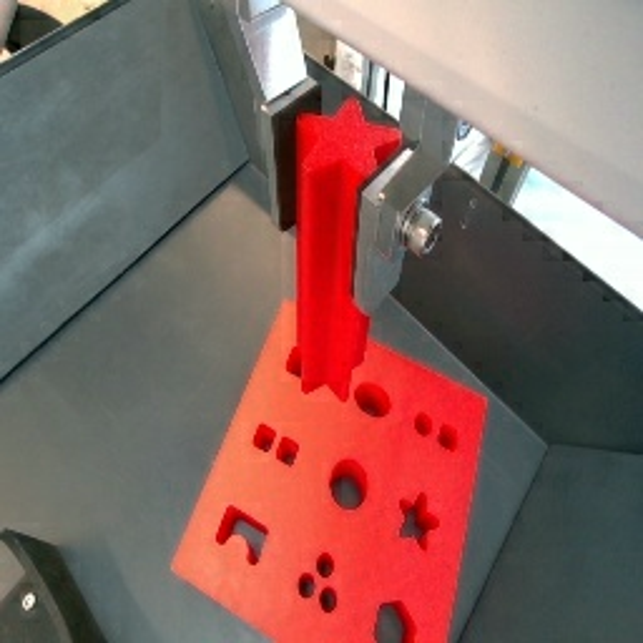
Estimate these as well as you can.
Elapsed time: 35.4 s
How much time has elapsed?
35.4 s
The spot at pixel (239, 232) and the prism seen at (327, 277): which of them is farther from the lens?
spot at pixel (239, 232)
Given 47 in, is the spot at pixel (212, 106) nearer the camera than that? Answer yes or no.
Yes.
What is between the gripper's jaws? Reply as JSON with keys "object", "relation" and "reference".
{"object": "red star-shaped peg", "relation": "between", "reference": "gripper jaws"}
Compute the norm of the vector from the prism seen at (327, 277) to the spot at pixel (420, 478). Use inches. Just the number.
10.5
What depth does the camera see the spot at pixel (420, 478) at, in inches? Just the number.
14.5
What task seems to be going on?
Inserting a peg into a matching hole.
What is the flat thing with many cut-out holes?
It is a red board with holes of various shapes.
